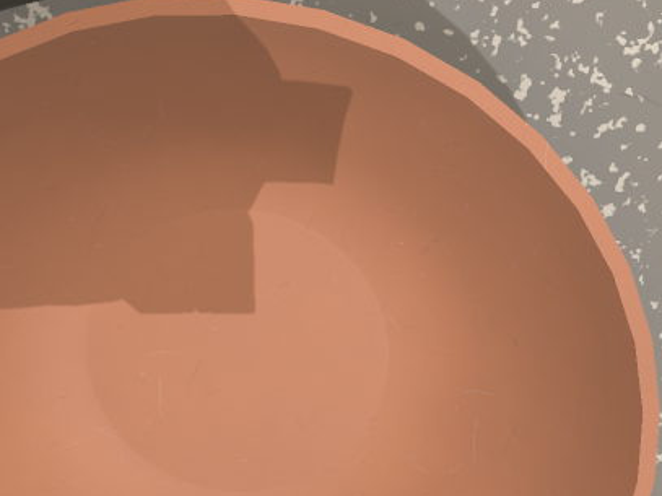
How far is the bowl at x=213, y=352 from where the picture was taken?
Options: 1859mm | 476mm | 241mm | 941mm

241mm

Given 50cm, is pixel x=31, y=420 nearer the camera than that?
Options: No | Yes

Yes

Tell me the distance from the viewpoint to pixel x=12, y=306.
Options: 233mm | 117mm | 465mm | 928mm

233mm

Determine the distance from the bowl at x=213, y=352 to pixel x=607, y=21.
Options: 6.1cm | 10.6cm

10.6cm

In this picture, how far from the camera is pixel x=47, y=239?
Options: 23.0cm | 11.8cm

23.0cm

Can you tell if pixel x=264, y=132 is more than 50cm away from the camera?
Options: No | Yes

No

